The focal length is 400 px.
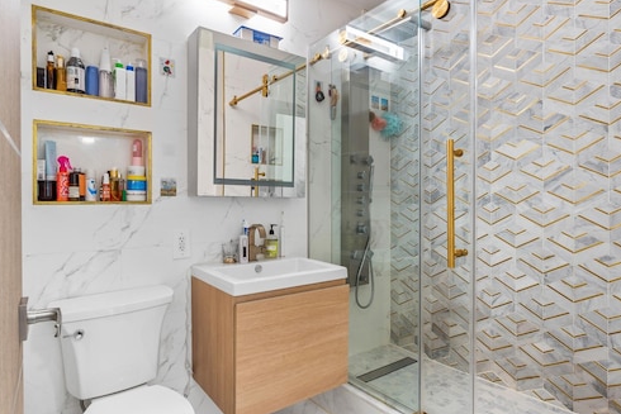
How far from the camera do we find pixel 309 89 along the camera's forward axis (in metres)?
2.37

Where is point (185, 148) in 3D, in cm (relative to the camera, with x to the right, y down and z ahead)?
(-61, -28, 194)

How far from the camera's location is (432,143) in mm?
1830

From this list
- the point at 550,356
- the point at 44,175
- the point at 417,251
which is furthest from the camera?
the point at 550,356

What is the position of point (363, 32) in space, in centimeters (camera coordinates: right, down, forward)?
(26, -88, 210)

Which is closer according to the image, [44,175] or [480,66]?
[44,175]

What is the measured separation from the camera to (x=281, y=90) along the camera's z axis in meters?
2.26

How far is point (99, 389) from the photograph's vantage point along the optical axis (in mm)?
1518

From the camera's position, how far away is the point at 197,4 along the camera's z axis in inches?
78.0

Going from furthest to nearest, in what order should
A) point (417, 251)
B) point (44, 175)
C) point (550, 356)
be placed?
point (550, 356), point (417, 251), point (44, 175)

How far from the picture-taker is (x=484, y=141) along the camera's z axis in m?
2.42

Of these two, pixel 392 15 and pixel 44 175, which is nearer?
pixel 44 175

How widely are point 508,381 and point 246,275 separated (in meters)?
1.60

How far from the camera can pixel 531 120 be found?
2261mm

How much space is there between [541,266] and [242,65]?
1.91 metres

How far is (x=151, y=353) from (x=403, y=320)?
1.17m

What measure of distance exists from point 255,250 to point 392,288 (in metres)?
0.73

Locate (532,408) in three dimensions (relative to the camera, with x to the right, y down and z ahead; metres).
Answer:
(1.15, 1.05, 2.15)

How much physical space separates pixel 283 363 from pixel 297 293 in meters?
0.30

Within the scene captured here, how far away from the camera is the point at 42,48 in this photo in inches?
63.1

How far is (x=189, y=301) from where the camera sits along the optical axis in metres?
1.93

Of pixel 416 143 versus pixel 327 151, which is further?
pixel 327 151

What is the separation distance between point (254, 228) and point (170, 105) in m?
0.75
